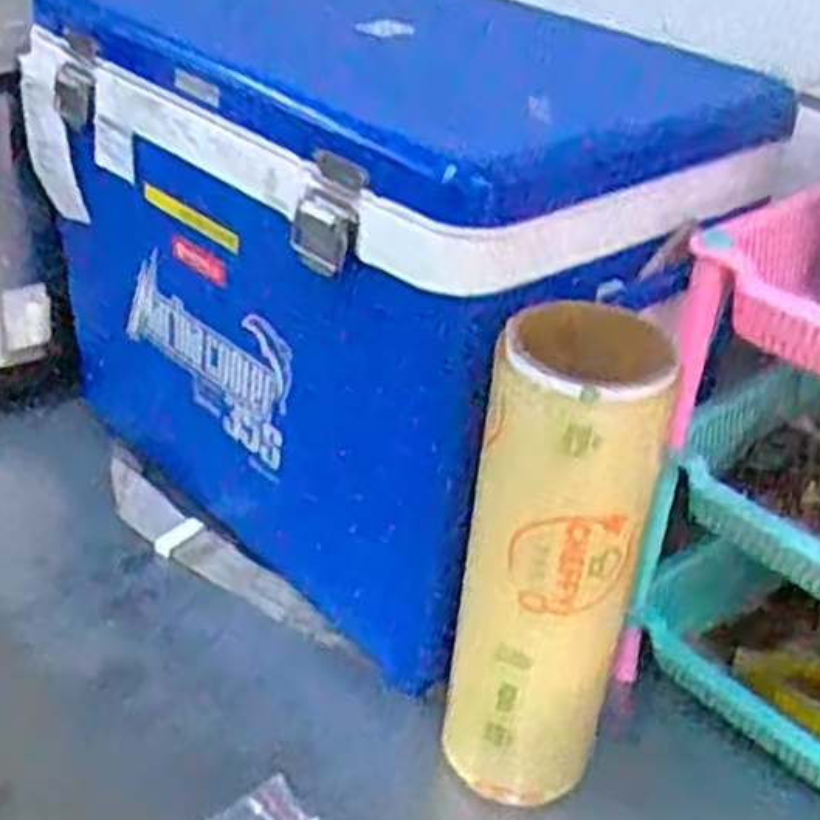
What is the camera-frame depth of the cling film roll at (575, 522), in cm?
64.9
